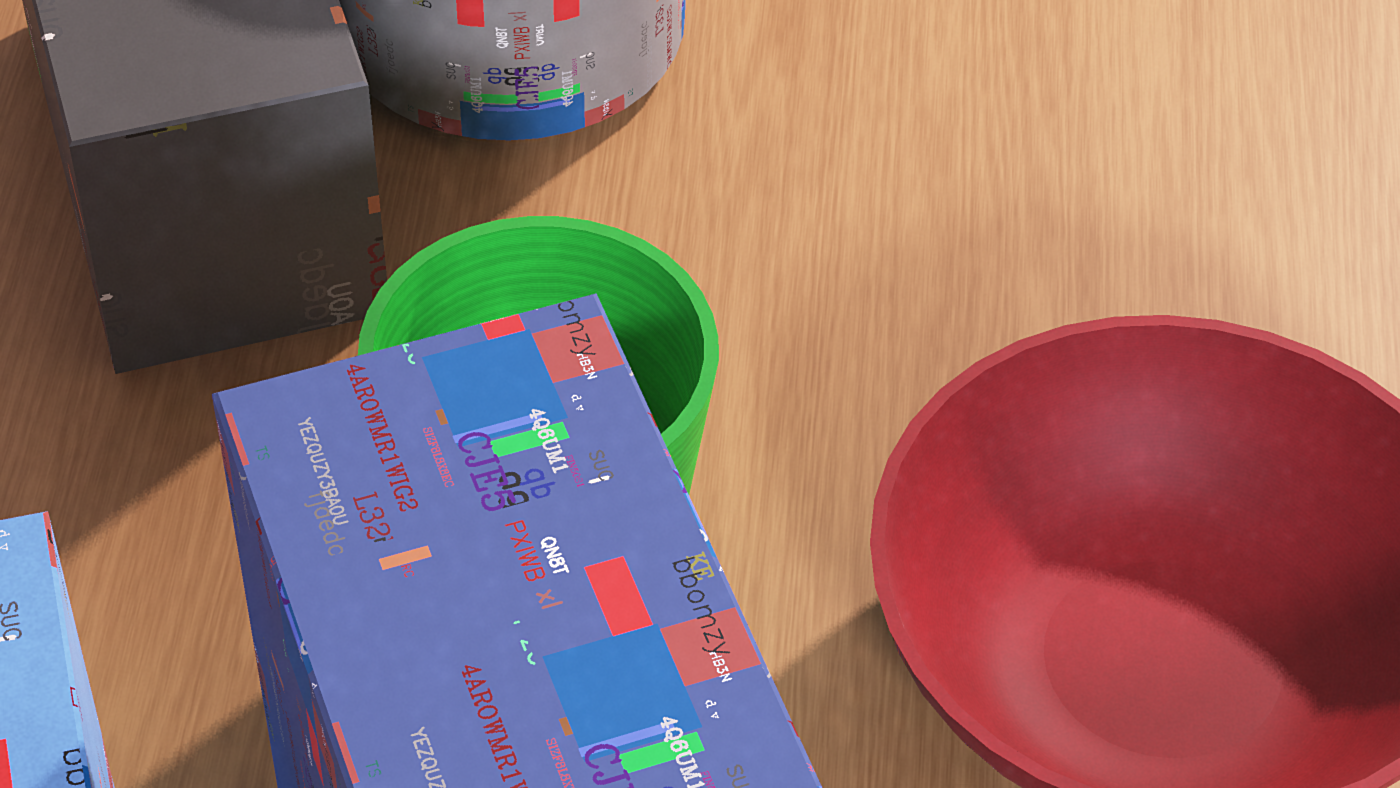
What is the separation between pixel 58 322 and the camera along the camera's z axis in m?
0.74

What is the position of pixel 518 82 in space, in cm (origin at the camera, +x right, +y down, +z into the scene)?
(-4.4, -7.6, 76.3)

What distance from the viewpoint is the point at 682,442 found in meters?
0.62

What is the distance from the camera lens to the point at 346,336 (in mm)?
744

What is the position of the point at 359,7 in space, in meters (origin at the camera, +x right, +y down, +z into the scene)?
(-0.083, -0.095, 0.766)

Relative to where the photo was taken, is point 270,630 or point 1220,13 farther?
point 1220,13

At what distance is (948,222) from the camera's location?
2.526 feet

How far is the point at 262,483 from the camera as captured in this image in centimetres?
44.4

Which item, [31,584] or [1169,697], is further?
[1169,697]

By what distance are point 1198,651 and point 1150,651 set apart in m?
0.01

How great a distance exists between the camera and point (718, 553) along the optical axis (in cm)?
70.4

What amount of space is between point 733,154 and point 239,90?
0.481 feet

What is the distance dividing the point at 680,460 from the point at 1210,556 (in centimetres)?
14.3

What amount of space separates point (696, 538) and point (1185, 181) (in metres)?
0.37

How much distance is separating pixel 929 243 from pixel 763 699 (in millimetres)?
356

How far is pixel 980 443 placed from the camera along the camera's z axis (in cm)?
69.1

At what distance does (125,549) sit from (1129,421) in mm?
227

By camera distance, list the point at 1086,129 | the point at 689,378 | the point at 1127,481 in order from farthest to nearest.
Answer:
the point at 1086,129 > the point at 1127,481 > the point at 689,378

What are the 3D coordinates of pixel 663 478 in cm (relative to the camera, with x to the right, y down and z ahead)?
(-0.5, 1.2, 44.5)

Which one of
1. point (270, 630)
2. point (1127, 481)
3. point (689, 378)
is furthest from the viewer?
point (1127, 481)

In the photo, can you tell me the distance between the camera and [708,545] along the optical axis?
43.8cm

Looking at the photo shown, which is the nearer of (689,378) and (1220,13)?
(689,378)

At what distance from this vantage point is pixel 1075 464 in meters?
0.70
